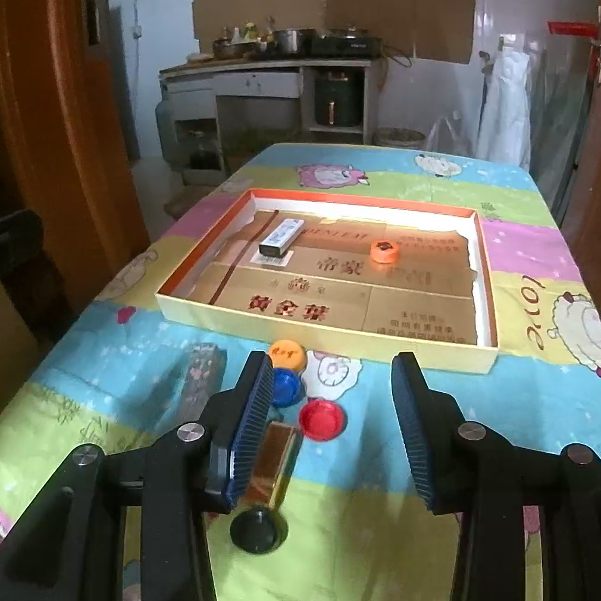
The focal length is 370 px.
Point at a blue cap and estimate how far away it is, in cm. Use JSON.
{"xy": [289, 387], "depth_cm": 25.7}
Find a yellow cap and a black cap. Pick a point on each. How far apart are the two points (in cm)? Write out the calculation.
Yellow cap: at (287, 354), depth ≈ 27.9 cm
Black cap: at (258, 530), depth ≈ 16.9 cm
Difference across the image ≈ 8.4 cm
Depth difference = 27.9 - 16.9 = 11.0 cm
Total distance = sqrt(difference across the image^2 + depth difference^2) = sqrt(8.4^2 + 11.0^2) = 13.8 cm
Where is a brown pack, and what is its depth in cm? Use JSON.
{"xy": [275, 462], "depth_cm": 20.2}
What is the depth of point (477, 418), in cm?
23.9
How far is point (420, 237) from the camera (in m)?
0.431
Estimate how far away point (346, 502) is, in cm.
19.4
